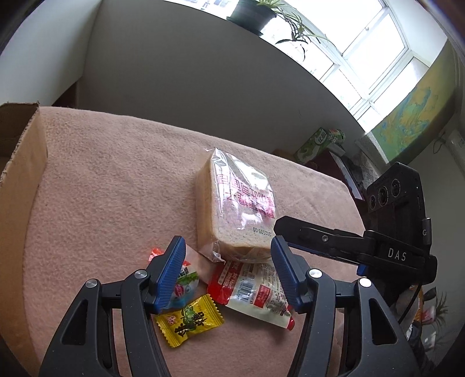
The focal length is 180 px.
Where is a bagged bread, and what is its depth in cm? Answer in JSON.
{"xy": [234, 200], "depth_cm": 15.1}
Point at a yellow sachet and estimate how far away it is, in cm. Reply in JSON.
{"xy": [200, 316], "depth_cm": 10.8}
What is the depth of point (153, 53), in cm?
40.7
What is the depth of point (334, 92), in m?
1.428
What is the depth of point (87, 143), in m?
0.143
